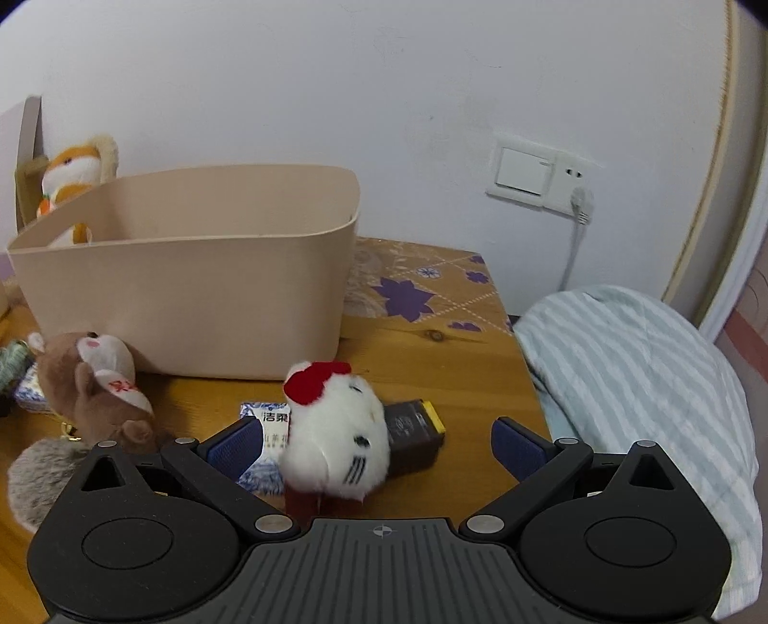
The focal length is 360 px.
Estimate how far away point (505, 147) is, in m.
0.404
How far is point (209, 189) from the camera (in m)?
0.333
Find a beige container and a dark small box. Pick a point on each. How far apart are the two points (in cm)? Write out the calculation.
Beige container: at (217, 271), depth ≈ 18.0 cm
Dark small box: at (417, 432), depth ≈ 19.7 cm
Difference in the image plane ≈ 14.1 cm
Depth difference = 19.7 - 18.0 = 1.7 cm
Straight-line distance = √(difference in the image plane² + depth difference²) = √(14.1² + 1.7²) = 14.2 cm
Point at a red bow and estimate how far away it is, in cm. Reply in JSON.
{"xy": [305, 386], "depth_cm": 17.6}
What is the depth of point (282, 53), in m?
0.339
